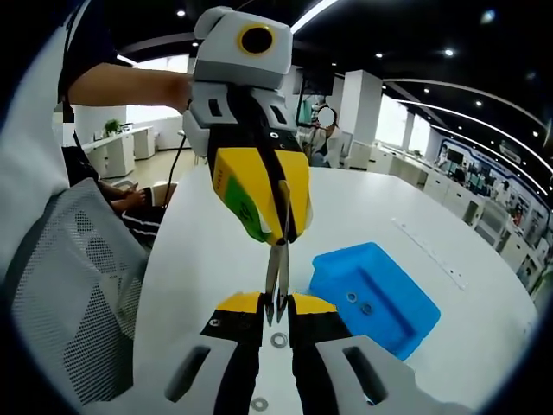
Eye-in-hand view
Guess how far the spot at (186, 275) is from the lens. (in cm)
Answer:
22.5 cm
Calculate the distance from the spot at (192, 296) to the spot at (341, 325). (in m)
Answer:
0.199 m
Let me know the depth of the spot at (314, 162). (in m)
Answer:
2.129 m
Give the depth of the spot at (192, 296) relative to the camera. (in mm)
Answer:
197 mm
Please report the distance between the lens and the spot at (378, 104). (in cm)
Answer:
346.1 cm
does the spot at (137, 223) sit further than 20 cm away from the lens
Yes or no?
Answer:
yes
